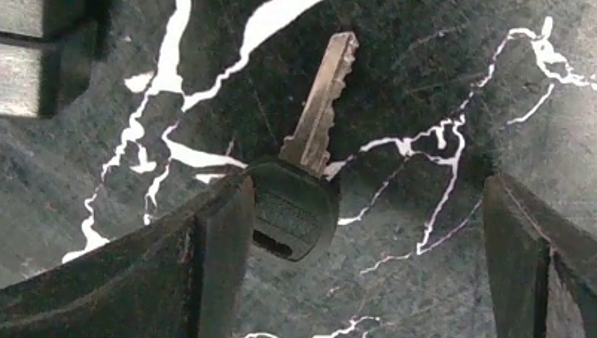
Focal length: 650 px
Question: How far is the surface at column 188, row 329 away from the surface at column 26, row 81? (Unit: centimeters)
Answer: 5.6 centimeters

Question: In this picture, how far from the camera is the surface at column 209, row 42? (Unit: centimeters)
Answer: 14.2 centimeters

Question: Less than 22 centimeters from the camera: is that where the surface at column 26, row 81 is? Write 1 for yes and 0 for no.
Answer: 1

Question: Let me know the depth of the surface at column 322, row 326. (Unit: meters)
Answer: 0.187 meters

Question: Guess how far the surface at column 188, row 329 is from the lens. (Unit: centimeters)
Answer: 10.7 centimeters

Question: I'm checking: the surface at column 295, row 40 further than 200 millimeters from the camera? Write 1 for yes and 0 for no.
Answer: 0

